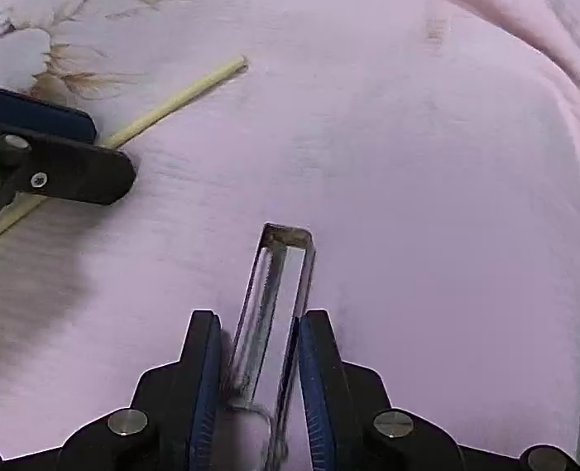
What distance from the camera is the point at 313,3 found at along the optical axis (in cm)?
22.1

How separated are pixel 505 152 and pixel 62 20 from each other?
0.698 feet

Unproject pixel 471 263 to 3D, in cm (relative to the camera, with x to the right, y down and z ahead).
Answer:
(5.3, 0.9, 14.1)

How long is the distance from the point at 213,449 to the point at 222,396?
0.044 ft

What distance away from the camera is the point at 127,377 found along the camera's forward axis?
0.417ft

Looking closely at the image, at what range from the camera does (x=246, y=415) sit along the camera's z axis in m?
0.117

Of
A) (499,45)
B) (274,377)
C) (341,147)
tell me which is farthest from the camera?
(499,45)

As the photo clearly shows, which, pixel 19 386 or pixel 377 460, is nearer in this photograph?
pixel 377 460

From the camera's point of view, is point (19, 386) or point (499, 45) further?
point (499, 45)

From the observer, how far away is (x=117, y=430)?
0.075 meters

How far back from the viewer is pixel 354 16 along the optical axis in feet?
0.700

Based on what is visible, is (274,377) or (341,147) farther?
(341,147)

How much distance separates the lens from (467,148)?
167mm

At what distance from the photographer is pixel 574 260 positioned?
0.146 meters

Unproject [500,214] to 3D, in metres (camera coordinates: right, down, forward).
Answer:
(0.067, -0.006, 0.151)

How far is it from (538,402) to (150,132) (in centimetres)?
15.5

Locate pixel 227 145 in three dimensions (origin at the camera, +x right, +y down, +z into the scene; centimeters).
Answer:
(-2.2, -3.1, 17.3)

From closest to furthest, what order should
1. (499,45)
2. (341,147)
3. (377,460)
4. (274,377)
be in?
(377,460), (274,377), (341,147), (499,45)

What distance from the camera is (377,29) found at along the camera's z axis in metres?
0.206

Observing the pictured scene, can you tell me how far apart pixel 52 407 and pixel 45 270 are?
0.046 m

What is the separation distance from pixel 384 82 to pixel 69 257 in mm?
130

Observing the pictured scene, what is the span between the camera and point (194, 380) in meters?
0.093

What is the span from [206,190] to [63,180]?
4.6 centimetres
